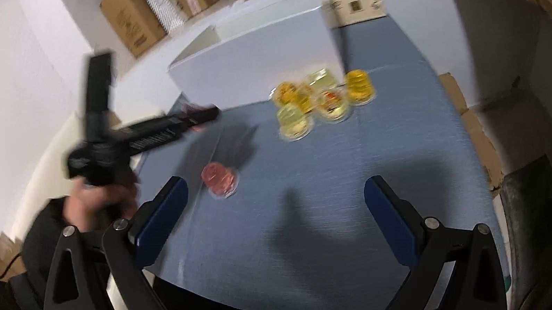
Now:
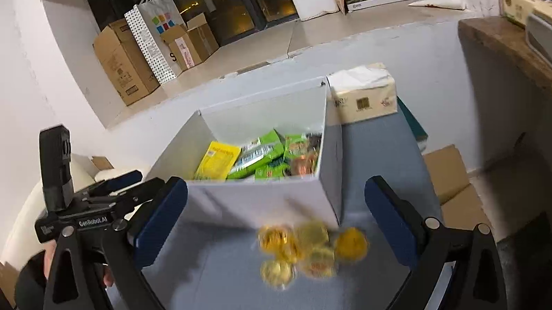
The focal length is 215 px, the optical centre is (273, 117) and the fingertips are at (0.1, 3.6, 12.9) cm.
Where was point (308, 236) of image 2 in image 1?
[319, 79]
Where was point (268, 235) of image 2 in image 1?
[282, 89]
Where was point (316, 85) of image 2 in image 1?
out of view
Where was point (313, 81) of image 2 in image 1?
out of view
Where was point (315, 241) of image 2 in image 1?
[325, 85]
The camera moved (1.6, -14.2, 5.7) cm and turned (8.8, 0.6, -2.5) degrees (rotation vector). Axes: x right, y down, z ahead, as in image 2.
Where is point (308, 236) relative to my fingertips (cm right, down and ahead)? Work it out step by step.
In image 1: (319, 79)
Lens distortion: too large to triangulate
Estimated depth ≈ 21.7 cm
Right of the camera ≈ 4.0 cm
Down from the camera ≈ 13.7 cm
From the fingertips = (right, down, depth) - fingertips = (4.0, 13.7, 21.7) - (0.1, 3.6, 12.9) = (3.9, 10.1, 8.8) cm
Is that point where the fingertips would close? no
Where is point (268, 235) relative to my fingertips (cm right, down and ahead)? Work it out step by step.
In image 1: (282, 89)
Lens distortion: too large to triangulate
Estimated depth ≈ 24.1 cm
Right of the camera ≈ -0.7 cm
Down from the camera ≈ 14.9 cm
From the fingertips = (right, down, depth) - fingertips = (-0.7, 14.9, 24.1) - (0.1, 3.6, 12.9) = (-0.8, 11.3, 11.2) cm
Is that point where the fingertips would close? no
